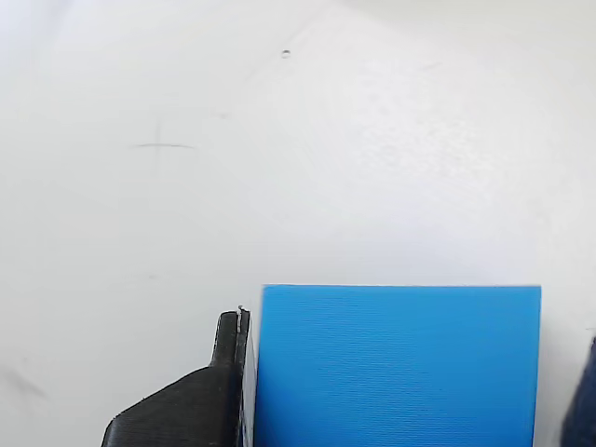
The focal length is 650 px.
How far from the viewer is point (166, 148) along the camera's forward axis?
18.7 centimetres

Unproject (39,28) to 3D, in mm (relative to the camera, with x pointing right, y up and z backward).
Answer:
(-108, 77, -217)

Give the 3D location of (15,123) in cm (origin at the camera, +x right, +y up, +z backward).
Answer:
(-11.0, 3.8, -20.9)

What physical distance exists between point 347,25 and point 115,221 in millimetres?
91

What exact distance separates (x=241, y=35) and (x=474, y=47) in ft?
0.232

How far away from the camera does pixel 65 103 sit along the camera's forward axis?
204 millimetres

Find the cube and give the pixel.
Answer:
(401, 368)

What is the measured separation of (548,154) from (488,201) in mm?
21

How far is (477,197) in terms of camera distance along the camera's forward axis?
0.519ft

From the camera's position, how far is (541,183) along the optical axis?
154 millimetres

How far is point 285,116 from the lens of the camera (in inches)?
7.02

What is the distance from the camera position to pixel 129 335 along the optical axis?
17.6 cm

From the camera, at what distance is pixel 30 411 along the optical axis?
18.0 centimetres

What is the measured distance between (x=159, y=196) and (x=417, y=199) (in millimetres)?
75

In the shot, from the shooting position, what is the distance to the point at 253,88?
0.183m
